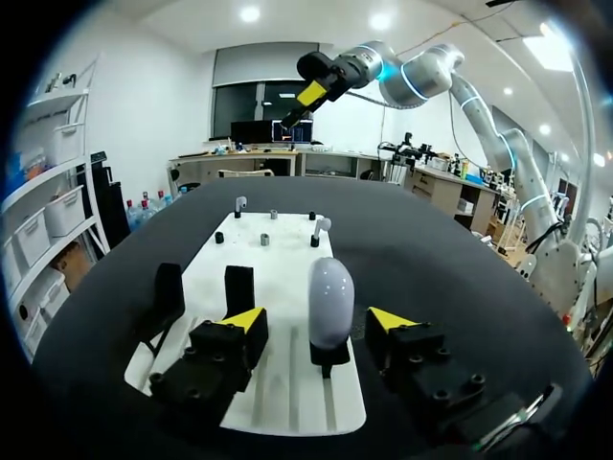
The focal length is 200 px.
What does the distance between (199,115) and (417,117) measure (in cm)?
322.4

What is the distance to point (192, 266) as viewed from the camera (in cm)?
18.5

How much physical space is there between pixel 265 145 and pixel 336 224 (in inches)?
96.08

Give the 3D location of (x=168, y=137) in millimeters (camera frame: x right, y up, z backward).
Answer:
(-1828, 1196, -1786)

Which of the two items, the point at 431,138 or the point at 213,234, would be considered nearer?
the point at 213,234

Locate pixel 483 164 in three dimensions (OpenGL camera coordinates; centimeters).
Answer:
(273.2, 113.8, -229.5)

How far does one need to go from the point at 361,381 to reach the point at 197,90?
348.8 cm

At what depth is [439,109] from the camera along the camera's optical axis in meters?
2.167

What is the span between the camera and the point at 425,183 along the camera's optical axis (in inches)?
66.41

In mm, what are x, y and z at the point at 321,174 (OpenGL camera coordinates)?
(70, 740, -2449)

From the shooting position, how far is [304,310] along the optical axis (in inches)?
5.98

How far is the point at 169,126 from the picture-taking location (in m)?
1.748

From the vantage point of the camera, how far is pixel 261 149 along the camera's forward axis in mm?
2167

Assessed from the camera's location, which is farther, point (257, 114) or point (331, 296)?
point (257, 114)

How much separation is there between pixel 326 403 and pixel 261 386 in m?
0.039

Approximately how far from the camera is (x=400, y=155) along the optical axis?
1.949 m

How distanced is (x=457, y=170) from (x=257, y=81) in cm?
304.7

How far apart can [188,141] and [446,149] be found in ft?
12.482

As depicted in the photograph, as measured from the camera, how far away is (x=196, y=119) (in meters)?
2.266

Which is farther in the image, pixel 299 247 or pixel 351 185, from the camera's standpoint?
pixel 351 185

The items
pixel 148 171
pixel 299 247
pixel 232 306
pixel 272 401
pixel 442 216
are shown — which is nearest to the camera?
pixel 272 401

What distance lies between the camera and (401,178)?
216.2cm

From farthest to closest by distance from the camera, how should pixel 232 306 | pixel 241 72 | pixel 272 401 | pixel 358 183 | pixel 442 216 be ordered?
pixel 241 72 > pixel 358 183 > pixel 442 216 > pixel 232 306 > pixel 272 401
